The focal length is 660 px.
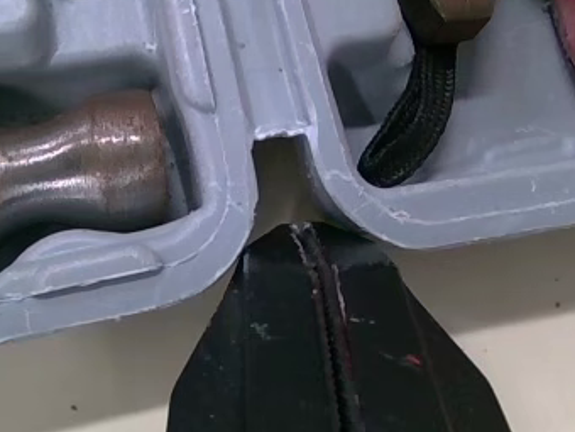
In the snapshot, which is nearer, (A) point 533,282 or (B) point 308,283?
(B) point 308,283

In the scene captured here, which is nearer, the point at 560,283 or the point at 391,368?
the point at 391,368

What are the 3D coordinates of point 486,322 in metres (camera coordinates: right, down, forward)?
(0.031, 0.017, 0.107)

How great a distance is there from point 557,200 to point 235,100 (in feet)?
0.160

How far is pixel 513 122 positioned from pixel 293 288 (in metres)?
0.049

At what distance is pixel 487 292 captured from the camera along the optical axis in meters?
0.107

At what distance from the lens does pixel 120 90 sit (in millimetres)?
92

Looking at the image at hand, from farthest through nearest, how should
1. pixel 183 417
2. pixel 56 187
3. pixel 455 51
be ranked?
pixel 455 51 > pixel 56 187 > pixel 183 417

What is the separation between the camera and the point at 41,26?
9.0 cm

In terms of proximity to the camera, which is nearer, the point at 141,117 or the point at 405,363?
the point at 405,363

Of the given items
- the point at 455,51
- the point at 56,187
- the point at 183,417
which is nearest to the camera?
the point at 183,417

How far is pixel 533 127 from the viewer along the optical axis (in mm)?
106

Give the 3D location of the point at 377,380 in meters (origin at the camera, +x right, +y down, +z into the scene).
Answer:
(0.009, 0.016, 0.065)

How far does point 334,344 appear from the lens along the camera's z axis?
2.77 inches

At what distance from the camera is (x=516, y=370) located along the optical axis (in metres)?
0.107

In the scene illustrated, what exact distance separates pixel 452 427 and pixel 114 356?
51mm

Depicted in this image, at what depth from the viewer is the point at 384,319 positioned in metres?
0.074

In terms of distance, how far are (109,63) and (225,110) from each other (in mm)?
18

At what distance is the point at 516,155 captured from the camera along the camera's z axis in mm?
103

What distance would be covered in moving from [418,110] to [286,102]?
0.021 m

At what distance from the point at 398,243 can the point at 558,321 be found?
3.6 centimetres

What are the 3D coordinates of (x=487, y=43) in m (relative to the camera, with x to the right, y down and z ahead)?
(0.032, -0.028, 0.109)

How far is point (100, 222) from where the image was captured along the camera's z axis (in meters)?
0.086
